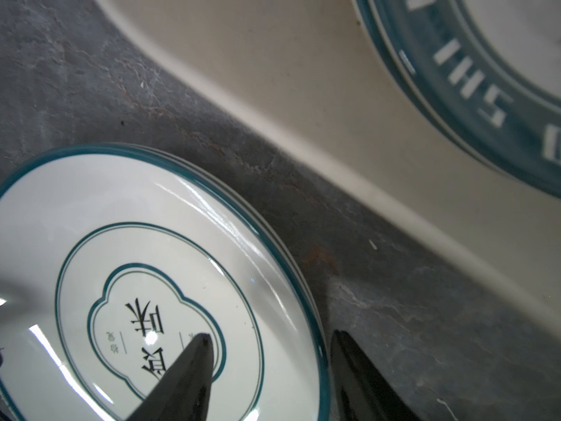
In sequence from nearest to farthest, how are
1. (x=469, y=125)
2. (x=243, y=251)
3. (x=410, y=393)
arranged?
1. (x=469, y=125)
2. (x=243, y=251)
3. (x=410, y=393)

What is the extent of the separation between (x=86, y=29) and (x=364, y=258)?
0.177 m

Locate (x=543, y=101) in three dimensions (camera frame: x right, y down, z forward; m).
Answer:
(0.079, -0.031, 0.074)

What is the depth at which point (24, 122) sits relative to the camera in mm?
132

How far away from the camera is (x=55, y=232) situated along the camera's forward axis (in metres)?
0.121

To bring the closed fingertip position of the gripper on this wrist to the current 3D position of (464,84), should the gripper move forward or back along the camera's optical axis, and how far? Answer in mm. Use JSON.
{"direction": "back", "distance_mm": 24}

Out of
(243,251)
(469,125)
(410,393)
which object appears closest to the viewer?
(469,125)

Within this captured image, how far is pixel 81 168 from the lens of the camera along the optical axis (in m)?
0.102

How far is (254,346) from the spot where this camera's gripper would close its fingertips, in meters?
0.031

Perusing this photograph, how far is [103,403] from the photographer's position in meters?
0.147

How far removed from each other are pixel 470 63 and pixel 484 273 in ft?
0.277

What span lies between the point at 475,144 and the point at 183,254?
0.122 m

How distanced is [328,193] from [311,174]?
0.038 feet

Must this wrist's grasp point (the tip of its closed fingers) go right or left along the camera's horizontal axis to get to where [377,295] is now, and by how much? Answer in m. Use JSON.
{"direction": "right", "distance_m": 0.053}

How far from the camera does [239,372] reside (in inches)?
4.93

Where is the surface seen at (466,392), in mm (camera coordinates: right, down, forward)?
(93, 85, 122)

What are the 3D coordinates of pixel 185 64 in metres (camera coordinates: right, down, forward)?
(-0.046, -0.066, 0.111)

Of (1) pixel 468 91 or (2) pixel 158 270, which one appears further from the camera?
(2) pixel 158 270

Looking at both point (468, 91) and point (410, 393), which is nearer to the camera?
point (468, 91)

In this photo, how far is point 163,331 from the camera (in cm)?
12.9

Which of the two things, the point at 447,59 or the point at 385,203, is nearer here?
the point at 447,59

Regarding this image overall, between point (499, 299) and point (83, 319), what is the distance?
221 millimetres

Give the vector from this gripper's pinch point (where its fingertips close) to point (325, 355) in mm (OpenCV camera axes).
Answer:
(25, 10, 10)

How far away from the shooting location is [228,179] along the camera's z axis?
0.390ft

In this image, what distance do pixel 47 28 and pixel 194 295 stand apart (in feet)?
0.502

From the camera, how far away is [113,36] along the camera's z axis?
114 millimetres

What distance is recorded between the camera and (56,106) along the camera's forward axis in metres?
0.126
